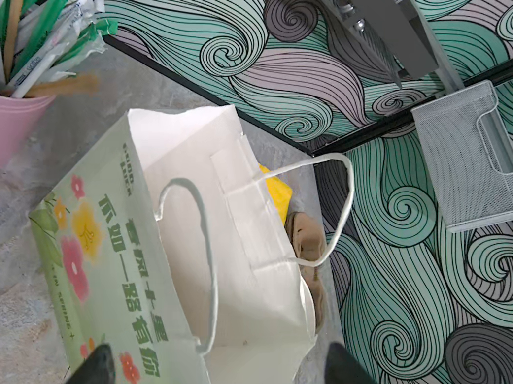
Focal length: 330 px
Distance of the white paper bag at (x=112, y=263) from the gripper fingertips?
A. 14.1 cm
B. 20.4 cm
B. 20.4 cm
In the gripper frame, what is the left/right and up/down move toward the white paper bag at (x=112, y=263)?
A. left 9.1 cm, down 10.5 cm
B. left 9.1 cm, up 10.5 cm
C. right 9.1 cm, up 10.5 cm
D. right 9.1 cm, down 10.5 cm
A. left 9.1 cm, down 10.5 cm
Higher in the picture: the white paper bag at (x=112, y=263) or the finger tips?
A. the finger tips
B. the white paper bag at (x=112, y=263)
B. the white paper bag at (x=112, y=263)
